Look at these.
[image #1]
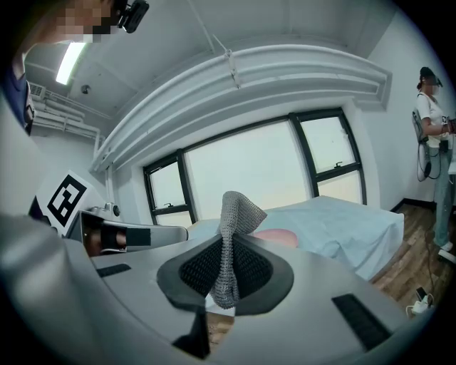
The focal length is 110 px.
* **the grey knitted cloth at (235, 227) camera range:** 4.1 inches
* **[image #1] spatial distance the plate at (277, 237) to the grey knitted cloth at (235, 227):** 19.7 inches
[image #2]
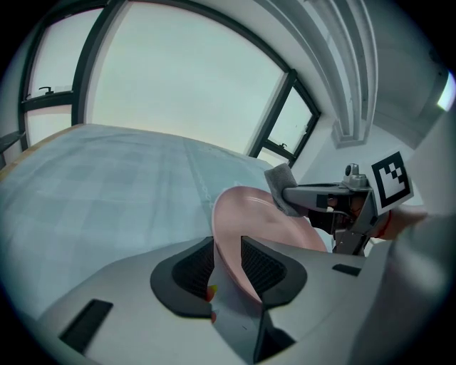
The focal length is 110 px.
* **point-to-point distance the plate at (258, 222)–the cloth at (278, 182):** 3.5 inches
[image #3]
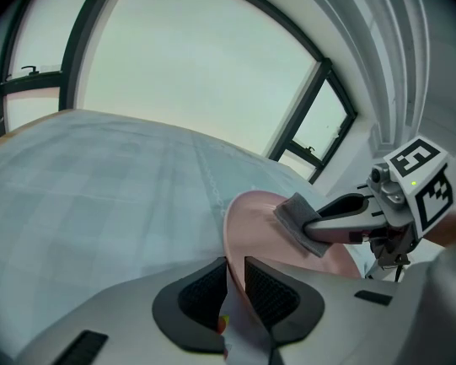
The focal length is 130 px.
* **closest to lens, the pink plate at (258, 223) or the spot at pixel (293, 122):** The pink plate at (258, 223)
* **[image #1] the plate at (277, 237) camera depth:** 18.6 inches
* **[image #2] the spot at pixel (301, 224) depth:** 8.8 inches
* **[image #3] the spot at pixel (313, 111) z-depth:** 40.5 inches
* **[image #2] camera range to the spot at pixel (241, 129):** 41.0 inches
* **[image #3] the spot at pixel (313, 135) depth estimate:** 47.1 inches
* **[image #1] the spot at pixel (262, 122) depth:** 51.4 inches
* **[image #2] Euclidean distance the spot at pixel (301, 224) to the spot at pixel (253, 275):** 8.5 inches
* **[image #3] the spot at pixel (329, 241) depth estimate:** 4.9 inches
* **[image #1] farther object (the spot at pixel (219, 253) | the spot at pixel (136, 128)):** The spot at pixel (136, 128)
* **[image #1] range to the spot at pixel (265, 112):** 44.3 inches
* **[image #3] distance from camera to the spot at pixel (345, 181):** 51.6 inches
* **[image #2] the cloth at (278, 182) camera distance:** 7.3 inches
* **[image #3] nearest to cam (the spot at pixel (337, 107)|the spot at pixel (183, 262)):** The spot at pixel (183, 262)
